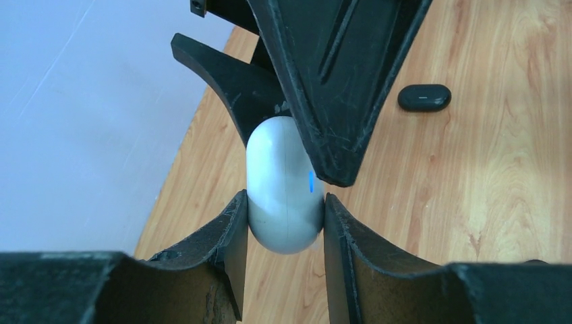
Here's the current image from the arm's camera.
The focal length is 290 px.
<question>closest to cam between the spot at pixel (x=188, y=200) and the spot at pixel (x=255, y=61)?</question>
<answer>the spot at pixel (x=255, y=61)</answer>
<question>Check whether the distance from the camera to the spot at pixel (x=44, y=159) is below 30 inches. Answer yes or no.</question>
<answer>yes</answer>
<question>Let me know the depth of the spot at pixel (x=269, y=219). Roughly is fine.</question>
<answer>approx. 5 inches</answer>
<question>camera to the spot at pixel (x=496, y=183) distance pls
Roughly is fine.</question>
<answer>approx. 13 inches</answer>
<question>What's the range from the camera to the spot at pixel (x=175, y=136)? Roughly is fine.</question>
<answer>approx. 22 inches</answer>
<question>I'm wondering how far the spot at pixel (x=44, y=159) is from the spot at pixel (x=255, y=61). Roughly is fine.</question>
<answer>approx. 14 inches</answer>
